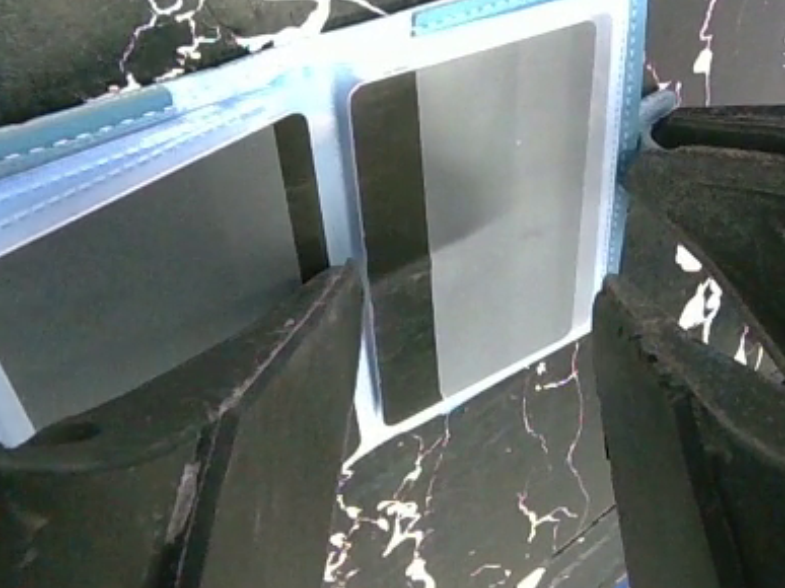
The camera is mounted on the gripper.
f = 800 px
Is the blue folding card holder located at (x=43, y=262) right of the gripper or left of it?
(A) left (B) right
A
